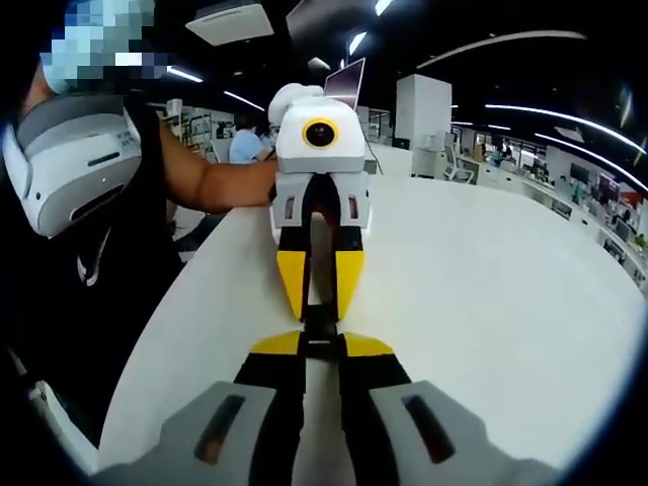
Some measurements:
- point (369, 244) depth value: 9.4 in.
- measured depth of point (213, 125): 190.0 in.
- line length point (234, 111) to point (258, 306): 271.7 in.
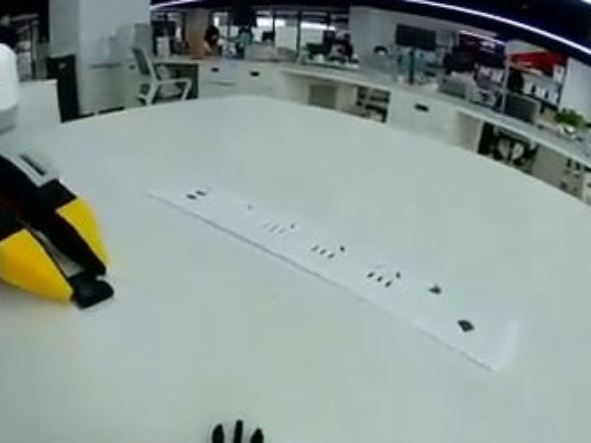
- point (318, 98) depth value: 111.9 in.
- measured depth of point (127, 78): 129.3 in.
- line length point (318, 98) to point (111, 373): 114.2 in.
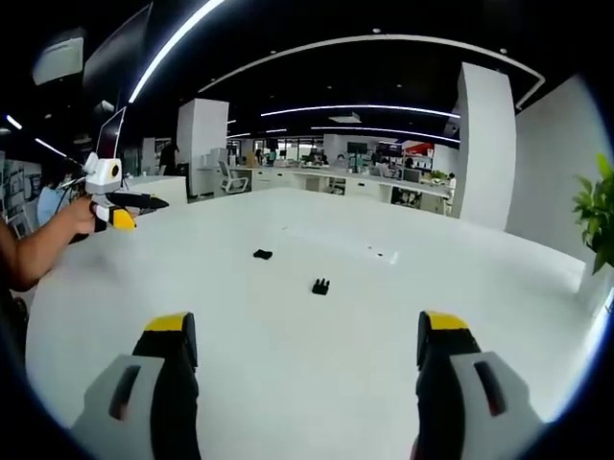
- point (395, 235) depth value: 18.3 in.
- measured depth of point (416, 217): 25.9 in.
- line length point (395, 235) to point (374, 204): 14.1 in.
